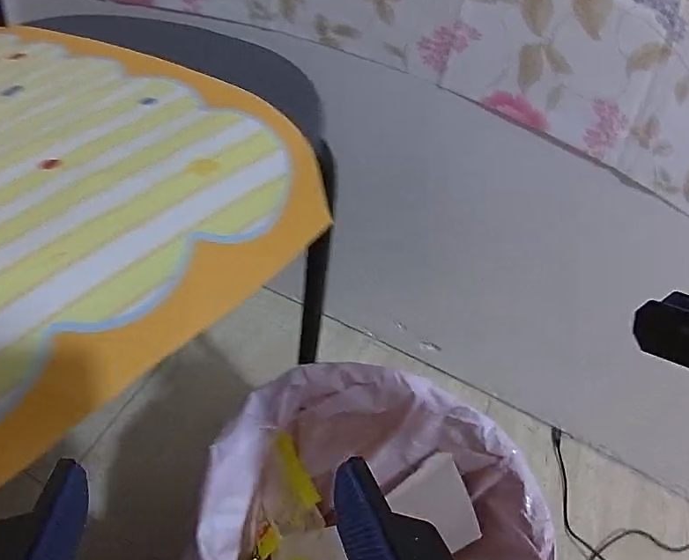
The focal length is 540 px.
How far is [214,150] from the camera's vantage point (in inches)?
10.50

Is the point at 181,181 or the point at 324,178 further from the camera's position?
the point at 324,178

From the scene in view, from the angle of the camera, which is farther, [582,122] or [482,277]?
[482,277]

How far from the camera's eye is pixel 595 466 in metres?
0.78

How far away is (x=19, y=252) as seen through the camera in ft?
0.61

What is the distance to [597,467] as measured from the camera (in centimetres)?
78.3

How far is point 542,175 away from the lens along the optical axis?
0.60 metres

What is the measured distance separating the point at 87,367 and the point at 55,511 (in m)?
0.10

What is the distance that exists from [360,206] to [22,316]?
0.57 m

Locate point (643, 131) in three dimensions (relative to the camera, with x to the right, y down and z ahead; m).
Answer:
(0.337, -0.165, 0.518)

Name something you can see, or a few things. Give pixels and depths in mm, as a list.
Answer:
- pink plastic bag (502, 495): 411 mm

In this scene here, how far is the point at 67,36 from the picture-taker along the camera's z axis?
0.36 metres

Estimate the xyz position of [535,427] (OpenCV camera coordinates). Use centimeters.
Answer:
(31.2, 22.0, 80.6)

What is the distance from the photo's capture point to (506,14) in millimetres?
506

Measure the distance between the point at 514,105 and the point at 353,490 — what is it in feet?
1.80

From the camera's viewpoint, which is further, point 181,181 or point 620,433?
point 620,433

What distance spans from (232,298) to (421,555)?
0.590 ft

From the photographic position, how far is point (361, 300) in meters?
0.81
